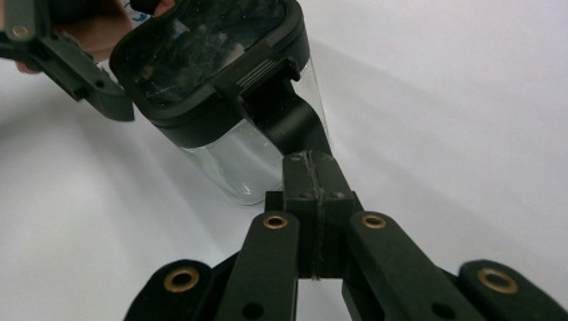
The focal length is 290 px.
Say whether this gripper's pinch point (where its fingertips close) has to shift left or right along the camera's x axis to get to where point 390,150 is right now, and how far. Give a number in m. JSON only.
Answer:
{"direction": "right", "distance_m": 0.053}

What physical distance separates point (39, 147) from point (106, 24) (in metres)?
0.16

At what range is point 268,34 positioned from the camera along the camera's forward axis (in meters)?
0.11

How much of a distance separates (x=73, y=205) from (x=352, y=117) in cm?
20.9

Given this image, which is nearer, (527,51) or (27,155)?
(527,51)

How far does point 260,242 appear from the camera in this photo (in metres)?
0.07

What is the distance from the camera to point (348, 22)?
9.21 inches

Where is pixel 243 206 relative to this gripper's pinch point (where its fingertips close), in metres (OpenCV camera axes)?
(-0.033, 0.019, 0.062)

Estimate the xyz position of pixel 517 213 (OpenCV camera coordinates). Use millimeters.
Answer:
(108, 24, 133)

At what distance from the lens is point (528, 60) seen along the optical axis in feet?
0.56

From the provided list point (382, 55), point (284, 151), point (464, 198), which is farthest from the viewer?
point (382, 55)

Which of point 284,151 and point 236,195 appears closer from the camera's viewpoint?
point 284,151

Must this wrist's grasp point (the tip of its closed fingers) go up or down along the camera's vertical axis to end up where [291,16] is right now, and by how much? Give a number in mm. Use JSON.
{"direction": "up", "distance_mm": 62}

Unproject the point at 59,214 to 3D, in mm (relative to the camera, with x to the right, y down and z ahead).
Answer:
(-163, 39, 211)

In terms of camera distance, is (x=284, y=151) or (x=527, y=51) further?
(x=527, y=51)

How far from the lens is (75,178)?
0.23 meters

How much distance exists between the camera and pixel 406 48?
0.20m

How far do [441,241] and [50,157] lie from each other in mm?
299

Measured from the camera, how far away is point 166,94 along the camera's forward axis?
0.10m

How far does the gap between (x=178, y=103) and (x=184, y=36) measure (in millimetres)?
37

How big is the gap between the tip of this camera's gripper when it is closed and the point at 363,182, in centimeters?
6.1

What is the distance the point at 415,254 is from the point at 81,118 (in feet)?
0.98

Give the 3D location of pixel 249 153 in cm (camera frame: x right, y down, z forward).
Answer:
(-1.5, -0.4, 13.1)

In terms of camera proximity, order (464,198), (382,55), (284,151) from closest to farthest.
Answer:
(284,151)
(464,198)
(382,55)

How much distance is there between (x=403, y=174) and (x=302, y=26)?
0.312 ft

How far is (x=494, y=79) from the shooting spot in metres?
0.17

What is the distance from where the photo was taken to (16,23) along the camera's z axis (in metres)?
0.13
